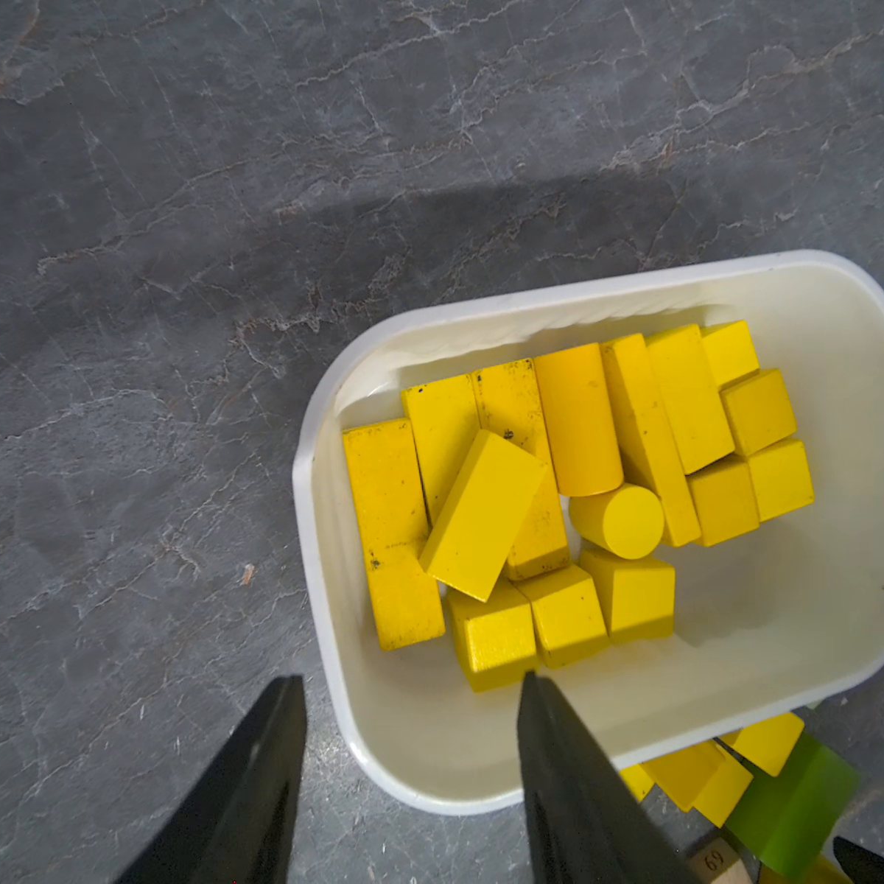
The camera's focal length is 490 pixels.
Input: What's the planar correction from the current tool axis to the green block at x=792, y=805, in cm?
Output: Move 18.6 cm to the right and 17.2 cm down.
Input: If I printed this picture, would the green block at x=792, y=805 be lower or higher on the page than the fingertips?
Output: The green block at x=792, y=805 is lower in the picture.
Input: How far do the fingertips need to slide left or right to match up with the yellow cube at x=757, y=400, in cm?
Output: Something like 15.7 cm to the right.
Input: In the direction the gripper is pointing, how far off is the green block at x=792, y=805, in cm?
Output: The green block at x=792, y=805 is 7.3 cm ahead.
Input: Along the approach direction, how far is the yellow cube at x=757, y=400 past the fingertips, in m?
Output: 0.141 m forward.
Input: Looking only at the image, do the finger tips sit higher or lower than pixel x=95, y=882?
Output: In the image, the finger tips appear higher than pixel x=95, y=882.
